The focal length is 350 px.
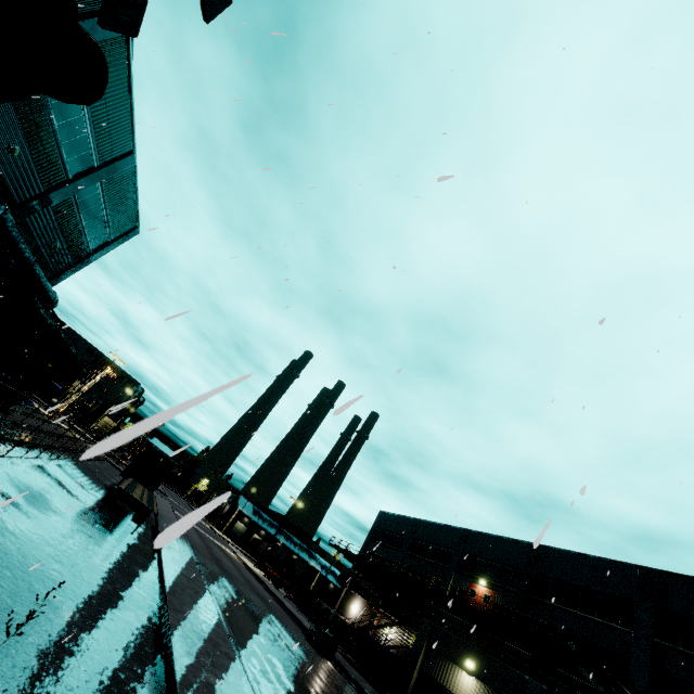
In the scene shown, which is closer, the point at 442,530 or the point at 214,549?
the point at 214,549

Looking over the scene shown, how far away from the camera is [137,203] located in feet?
82.9

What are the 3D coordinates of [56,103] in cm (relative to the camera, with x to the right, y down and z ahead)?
(-1290, -1083, 1544)

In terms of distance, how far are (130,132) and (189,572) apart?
23.6 meters

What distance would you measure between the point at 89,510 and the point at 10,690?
14.0 m

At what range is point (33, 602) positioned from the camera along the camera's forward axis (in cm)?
671

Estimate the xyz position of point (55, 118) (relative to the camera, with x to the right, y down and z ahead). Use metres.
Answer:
(-13.36, -10.47, 15.92)

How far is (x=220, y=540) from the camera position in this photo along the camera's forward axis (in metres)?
55.5

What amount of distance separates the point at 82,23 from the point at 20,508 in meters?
17.7

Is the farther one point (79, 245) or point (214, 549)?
point (214, 549)

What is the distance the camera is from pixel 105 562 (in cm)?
1145

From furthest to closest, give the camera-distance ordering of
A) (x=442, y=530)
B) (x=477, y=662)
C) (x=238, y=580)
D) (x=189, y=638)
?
1. (x=442, y=530)
2. (x=238, y=580)
3. (x=477, y=662)
4. (x=189, y=638)

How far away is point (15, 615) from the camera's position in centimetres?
602

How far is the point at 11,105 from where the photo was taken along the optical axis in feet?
45.6

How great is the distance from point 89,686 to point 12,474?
9.51 metres

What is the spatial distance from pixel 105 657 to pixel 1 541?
3.74 metres

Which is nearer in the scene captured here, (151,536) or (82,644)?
(82,644)

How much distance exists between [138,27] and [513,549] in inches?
1540

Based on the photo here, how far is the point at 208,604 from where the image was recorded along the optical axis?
43.2 feet

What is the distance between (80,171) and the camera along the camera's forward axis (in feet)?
63.4

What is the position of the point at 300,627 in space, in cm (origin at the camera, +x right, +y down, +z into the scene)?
(-359, 2182, 2702)

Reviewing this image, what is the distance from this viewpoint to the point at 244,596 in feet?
73.5

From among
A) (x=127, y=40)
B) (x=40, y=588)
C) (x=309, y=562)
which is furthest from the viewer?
(x=309, y=562)
